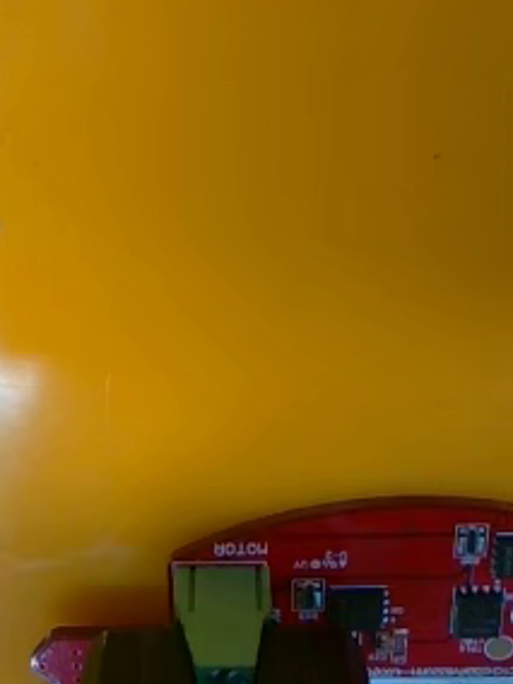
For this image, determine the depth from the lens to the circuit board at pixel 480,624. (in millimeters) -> approx. 111mm
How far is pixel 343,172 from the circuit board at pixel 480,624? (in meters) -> approx. 0.057m
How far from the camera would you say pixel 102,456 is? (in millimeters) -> approx. 101mm
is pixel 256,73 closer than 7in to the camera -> yes
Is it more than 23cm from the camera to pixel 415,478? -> no
